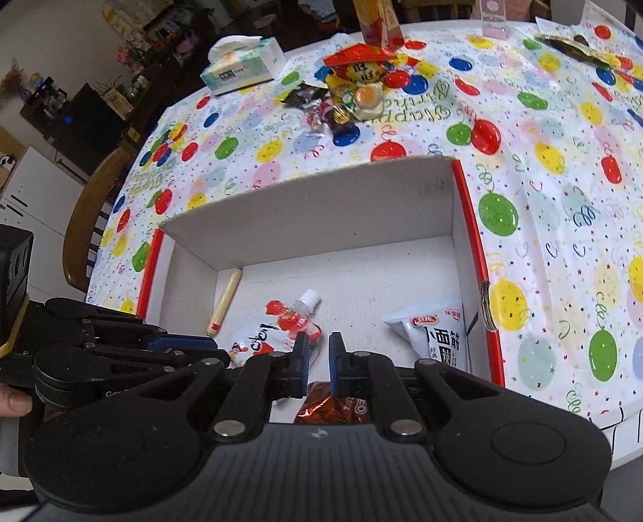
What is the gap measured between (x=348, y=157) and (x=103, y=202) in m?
0.72

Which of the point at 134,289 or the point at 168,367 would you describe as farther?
the point at 134,289

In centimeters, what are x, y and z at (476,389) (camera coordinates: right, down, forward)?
(4.3, 3.3, 7.0)

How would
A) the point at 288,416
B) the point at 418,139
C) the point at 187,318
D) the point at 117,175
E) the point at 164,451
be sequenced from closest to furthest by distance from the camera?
the point at 164,451
the point at 288,416
the point at 187,318
the point at 418,139
the point at 117,175

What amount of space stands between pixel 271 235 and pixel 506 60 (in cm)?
47.5

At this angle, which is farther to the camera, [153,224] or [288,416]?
[153,224]

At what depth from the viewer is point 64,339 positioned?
0.13 metres

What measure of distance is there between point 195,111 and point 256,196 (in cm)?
50.4

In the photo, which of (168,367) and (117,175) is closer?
(168,367)

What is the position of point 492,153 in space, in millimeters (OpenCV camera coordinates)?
(198, -129, 282)

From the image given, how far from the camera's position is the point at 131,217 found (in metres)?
0.49

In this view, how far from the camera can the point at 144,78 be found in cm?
220.7

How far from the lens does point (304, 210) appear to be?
9.86 inches

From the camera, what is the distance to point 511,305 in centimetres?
22.4

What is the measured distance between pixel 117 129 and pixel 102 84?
0.74 m

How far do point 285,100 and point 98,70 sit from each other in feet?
9.84

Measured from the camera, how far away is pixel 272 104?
0.47 m

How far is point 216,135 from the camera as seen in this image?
48.6 centimetres

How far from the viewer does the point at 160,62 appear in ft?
7.63

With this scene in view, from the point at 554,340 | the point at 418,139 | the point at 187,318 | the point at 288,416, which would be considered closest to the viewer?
the point at 554,340

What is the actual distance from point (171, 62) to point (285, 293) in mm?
3541

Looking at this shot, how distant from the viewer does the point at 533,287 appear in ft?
0.72

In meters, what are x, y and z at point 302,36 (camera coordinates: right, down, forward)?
(-0.144, -2.038, 2.073)
